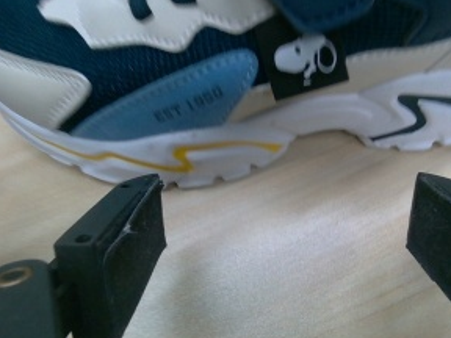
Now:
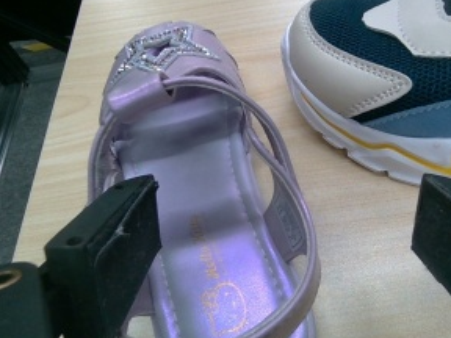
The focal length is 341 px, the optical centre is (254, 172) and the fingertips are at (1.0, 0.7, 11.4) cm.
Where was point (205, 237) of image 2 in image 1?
out of view
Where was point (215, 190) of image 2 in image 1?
out of view
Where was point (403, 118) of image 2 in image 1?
[100, 121]
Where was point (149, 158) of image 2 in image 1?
out of view
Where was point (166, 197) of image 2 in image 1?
out of view
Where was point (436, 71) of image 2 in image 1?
[112, 62]
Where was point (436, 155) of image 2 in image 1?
[156, 156]
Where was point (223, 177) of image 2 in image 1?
out of view
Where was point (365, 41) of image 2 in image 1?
[39, 37]
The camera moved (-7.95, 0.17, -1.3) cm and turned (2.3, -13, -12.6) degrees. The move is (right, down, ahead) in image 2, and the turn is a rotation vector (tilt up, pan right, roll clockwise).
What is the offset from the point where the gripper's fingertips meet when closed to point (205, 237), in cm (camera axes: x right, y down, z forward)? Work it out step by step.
In image 1: out of view, so can't triangulate
Depth ≈ 13.6 cm
Right of the camera = (x - centre x) · depth / focal length = (205 - 254) · 13.6 / 341 = -2.0 cm
Down from the camera = (y - centre y) · depth / focal length = (237 - 172) · 13.6 / 341 = 2.6 cm
From the fingertips = (right, down, depth) - fingertips = (-2.0, 2.6, 13.6) - (1.0, 0.7, 11.4) = (-3.0, 1.9, 2.2) cm
Between the fingers? no
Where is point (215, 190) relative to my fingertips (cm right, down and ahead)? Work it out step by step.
In image 1: out of view, so can't triangulate
Depth ≈ 14.2 cm
Right of the camera = (x - centre x) · depth / focal length = (215 - 254) · 14.2 / 341 = -1.6 cm
Down from the camera = (y - centre y) · depth / focal length = (190 - 172) · 14.2 / 341 = 0.7 cm
From the fingertips = (right, down, depth) - fingertips = (-1.6, 0.7, 14.2) - (1.0, 0.7, 11.4) = (-2.6, 0.0, 2.8) cm
Between the fingers? no
